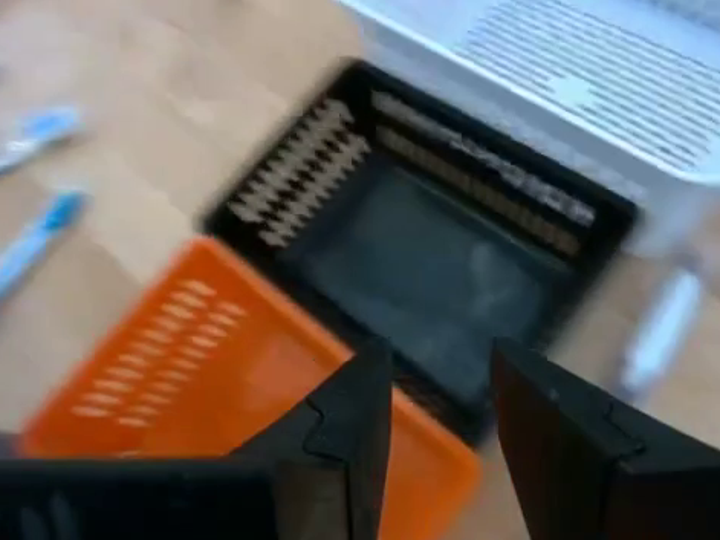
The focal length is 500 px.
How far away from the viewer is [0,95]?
0.38m

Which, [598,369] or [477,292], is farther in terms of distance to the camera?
[477,292]

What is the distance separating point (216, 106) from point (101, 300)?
0.14 meters

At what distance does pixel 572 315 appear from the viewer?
168 millimetres

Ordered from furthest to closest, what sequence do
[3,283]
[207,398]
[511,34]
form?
[3,283]
[511,34]
[207,398]

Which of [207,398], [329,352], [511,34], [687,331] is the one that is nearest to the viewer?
[329,352]

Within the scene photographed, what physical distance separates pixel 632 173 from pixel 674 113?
111mm

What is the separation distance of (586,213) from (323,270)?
0.425ft

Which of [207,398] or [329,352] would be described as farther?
[207,398]

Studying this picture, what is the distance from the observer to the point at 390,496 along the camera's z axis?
0.21m

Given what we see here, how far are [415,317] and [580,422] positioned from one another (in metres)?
0.17

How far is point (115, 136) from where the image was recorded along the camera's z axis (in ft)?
1.09

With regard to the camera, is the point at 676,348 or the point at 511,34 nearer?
the point at 676,348

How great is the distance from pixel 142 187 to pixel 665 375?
0.30 metres

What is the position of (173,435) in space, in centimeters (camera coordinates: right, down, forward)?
(-9.0, 8.0, 24.5)

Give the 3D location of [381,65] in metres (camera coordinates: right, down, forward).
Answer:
(0.010, -0.095, 0.228)

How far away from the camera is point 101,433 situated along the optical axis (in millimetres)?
224

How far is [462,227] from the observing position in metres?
0.25

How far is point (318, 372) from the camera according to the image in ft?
0.78

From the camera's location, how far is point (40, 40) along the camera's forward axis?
38.9cm

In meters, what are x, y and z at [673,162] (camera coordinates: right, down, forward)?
(0.152, -0.052, 0.229)

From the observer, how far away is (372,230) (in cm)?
25.9

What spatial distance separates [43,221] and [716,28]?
0.40m
